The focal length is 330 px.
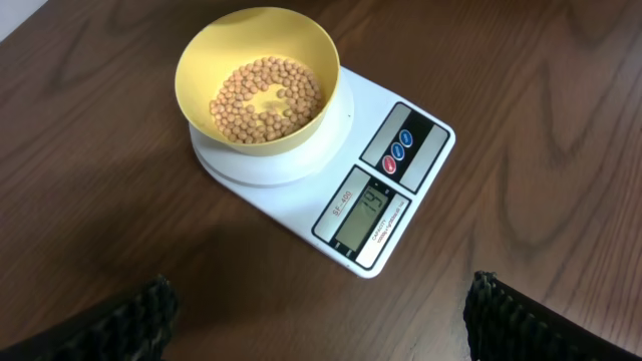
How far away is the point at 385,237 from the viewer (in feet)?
0.833

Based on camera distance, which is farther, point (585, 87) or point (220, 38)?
point (585, 87)

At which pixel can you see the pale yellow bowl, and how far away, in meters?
(217,40), 0.256 meters

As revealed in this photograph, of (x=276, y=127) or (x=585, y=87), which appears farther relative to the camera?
(x=585, y=87)

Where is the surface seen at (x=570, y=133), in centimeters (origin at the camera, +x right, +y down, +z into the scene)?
(22.7, -4.3, 29.6)

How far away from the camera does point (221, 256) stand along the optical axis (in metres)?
0.269

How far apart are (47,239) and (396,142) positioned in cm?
31.3

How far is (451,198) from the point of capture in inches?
10.98

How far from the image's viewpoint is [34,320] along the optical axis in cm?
25.6

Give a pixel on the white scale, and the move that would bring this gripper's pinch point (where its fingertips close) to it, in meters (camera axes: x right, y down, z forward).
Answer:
[396,206], offset (0.060, -0.013, 0.167)

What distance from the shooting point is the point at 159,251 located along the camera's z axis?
0.893 feet

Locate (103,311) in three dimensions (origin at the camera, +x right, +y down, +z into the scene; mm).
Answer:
(-49, 29, 72)

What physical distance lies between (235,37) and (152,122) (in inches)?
4.91

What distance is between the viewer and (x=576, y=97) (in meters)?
0.310

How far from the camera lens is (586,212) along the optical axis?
27.0 centimetres

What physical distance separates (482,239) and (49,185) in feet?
1.271

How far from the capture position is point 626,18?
34.1 cm

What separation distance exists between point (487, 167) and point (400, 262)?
0.381 ft

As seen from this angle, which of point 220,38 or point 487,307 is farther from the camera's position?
point 220,38
